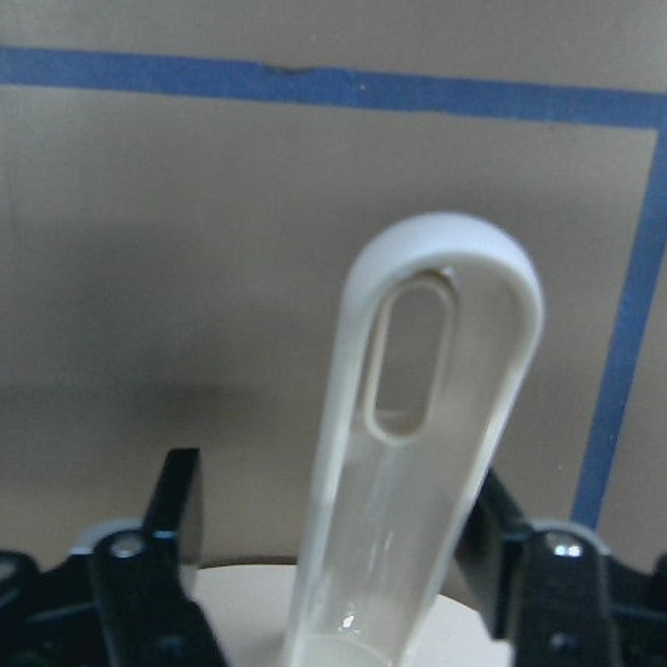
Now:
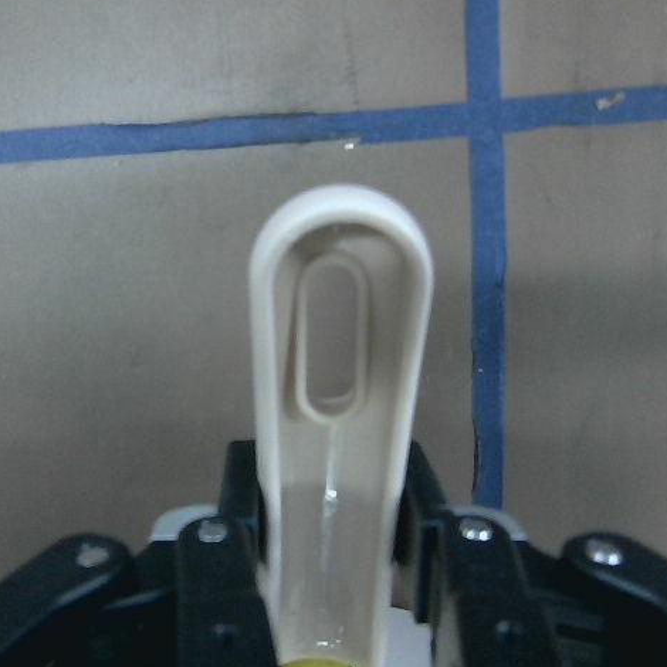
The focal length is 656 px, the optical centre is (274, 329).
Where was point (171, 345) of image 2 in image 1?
out of view
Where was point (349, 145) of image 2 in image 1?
out of view
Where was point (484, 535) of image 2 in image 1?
on the gripper
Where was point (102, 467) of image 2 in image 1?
out of view
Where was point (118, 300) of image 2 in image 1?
out of view
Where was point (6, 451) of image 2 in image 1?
out of view
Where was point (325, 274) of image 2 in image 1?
out of view
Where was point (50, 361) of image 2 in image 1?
out of view
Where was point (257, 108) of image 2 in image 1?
out of view
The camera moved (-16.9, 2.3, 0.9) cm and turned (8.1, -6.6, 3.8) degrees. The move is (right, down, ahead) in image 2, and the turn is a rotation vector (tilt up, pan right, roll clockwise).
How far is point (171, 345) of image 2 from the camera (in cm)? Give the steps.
Same point in image 1: out of view, so can't triangulate
Estimated depth ≈ 21.6 cm
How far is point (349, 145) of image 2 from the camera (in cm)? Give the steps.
Same point in image 1: out of view, so can't triangulate
Estimated depth ≈ 20.1 cm
